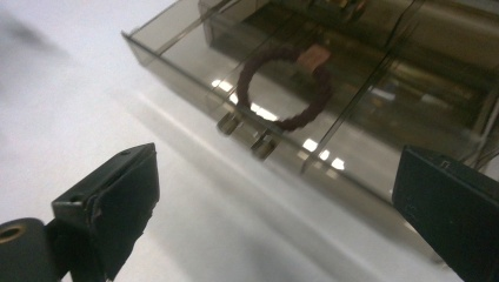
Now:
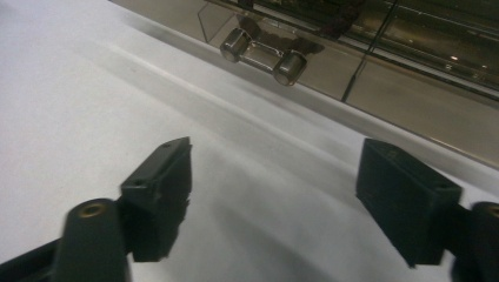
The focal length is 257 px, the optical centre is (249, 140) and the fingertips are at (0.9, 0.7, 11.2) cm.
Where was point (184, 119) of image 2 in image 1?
[187, 164]
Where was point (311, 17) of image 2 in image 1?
[300, 90]
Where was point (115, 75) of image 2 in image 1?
[140, 120]
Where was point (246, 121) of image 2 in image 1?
[234, 172]
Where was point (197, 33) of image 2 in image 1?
[203, 105]
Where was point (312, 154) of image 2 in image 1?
[284, 208]
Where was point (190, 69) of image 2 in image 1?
[198, 124]
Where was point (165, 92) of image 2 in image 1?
[176, 140]
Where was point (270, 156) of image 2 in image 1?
[248, 204]
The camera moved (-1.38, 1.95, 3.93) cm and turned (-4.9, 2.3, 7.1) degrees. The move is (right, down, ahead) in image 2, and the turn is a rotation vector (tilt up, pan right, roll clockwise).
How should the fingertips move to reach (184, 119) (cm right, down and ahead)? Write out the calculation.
In image 1: (187, 164)
Lens distortion: small
With the camera's turn undone = (187, 164) rotated by (4.9, -2.3, -7.1) degrees = (178, 150)
Shift in y = 150 - 119 = 31 px
Pixels from centre = 150 - 140 = 10 px
Depth = (focal length · move down - pixels from centre · move ahead) / shift = (257 · 1.95 - 10 · 3.93) / 31 = (501.15 - 39.3) / 31 = 461.85 / 31 = 14.9 cm
Right of the camera = (x - centre x) · depth / focal length = (184 - 249) · 14.9 / 257 = -3.8 cm
Down from the camera = (y - centre y) · depth / focal length = (119 - 140) · 14.9 / 257 = -1.2 cm
Offset = (right, down, depth) - fingertips = (-3.8, -1.2, 14.9) - (0.9, 0.7, 11.2) = (-4.7, -1.9, 3.7) cm
Would closing now pinch that exact spot? no
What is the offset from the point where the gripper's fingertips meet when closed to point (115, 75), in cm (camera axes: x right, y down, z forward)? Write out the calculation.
In image 1: (140, 120)
Lens distortion: small
With the camera's turn undone = (140, 120) rotated by (4.9, -2.3, -7.1) degrees = (124, 112)
Shift in y = 112 - 75 = 37 px
Pixels from centre = 112 - 140 = -28 px
Depth = (focal length · move down - pixels from centre · move ahead) / shift = (257 · 1.95 - (-28) · 3.93) / 37 = (501.15 - (-110.04)) / 37 = 611.19 / 37 = 16.5 cm
Right of the camera = (x - centre x) · depth / focal length = (115 - 249) · 16.5 / 257 = -8.6 cm
Down from the camera = (y - centre y) · depth / focal length = (75 - 140) · 16.5 / 257 = -4.2 cm
Offset = (right, down, depth) - fingertips = (-8.6, -4.2, 16.5) - (0.9, 0.7, 11.2) = (-9.5, -4.9, 5.3) cm
Would closing now pinch that exact spot? no
